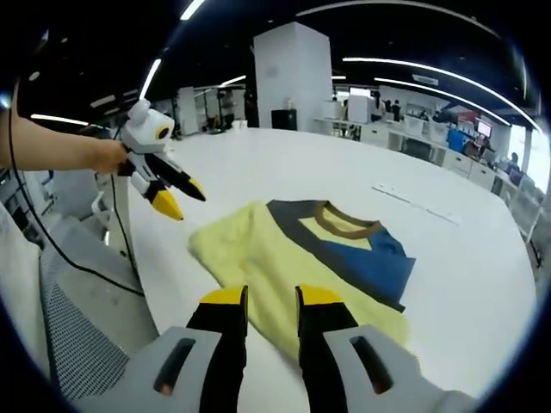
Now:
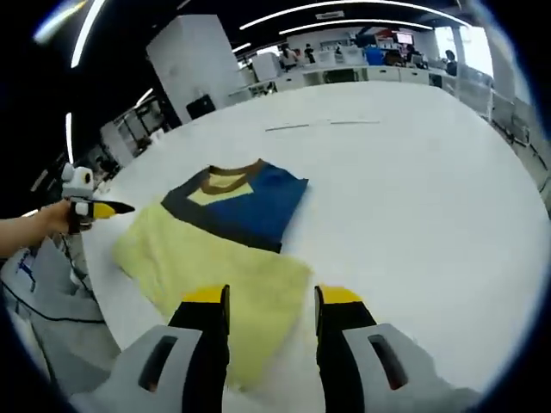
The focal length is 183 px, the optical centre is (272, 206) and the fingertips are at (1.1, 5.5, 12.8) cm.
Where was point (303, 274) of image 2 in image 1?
[405, 331]
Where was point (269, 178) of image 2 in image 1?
[386, 244]
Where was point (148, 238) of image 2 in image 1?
[248, 242]
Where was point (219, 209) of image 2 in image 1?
[340, 252]
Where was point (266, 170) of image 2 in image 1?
[383, 235]
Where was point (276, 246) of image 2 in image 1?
[399, 308]
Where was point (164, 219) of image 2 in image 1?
[273, 232]
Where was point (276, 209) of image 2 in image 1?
[394, 276]
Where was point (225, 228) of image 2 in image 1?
[350, 275]
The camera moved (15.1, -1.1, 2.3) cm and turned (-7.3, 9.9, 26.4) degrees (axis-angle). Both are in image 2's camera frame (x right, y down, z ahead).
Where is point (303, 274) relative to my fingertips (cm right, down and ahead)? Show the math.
Same point in image 1: (405, 331)
Lens distortion: too large to triangulate
Depth: about 15.4 cm
Right of the camera: about 2.8 cm
Down from the camera: about 6.1 cm
Offset = (right, down, depth) - fingertips = (2.8, 6.1, 15.4) - (1.1, 5.5, 12.8) = (1.7, 0.6, 2.6) cm
Between the fingers? no
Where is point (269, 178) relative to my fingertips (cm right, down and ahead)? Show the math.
Same point in image 1: (386, 244)
Lens distortion: too large to triangulate
Depth: about 27.0 cm
Right of the camera: about -0.3 cm
Down from the camera: about -4.2 cm
Offset = (right, down, depth) - fingertips = (-0.3, -4.2, 27.0) - (1.1, 5.5, 12.8) = (-1.4, -9.7, 14.2) cm
Between the fingers? no
